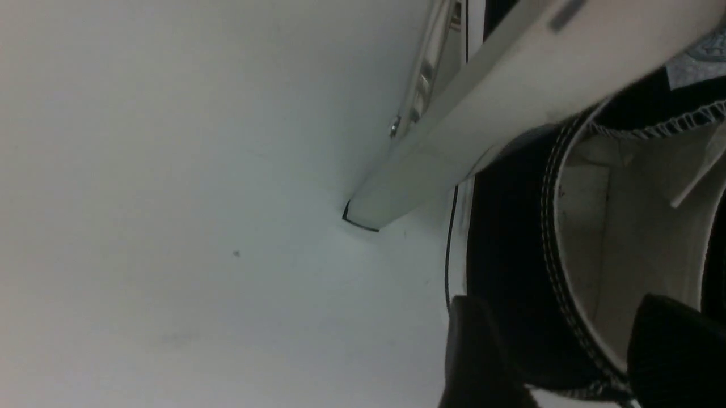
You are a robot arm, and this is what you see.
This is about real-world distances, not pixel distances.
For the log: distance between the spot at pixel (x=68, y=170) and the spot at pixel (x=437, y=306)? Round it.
21 cm
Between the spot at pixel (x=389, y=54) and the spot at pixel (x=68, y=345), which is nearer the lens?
The spot at pixel (x=68, y=345)
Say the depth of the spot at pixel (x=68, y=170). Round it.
26 cm
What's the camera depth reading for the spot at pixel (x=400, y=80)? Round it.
31 cm
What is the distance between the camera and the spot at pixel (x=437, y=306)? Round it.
29 cm
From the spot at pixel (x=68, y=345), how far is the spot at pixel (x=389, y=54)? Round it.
24 cm
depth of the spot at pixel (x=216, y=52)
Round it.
29 cm
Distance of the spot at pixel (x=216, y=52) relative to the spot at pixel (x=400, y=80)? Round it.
11 cm
